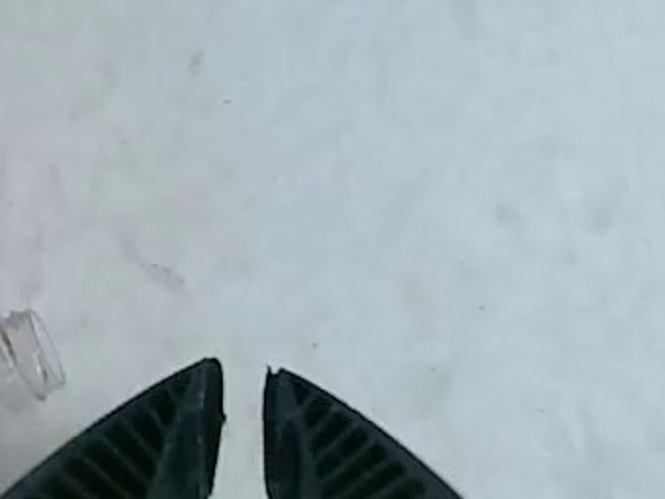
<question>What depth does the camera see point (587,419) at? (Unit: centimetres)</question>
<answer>About 18.0 centimetres from the camera.</answer>
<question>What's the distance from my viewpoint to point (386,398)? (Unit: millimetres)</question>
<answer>About 187 millimetres from the camera.</answer>
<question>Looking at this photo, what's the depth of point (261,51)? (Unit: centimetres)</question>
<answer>About 25.2 centimetres.</answer>
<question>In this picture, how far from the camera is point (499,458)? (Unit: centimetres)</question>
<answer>About 17.7 centimetres from the camera.</answer>
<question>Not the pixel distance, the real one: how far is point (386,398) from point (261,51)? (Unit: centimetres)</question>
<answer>About 11.3 centimetres apart.</answer>
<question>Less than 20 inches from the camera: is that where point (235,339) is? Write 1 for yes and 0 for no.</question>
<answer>1</answer>
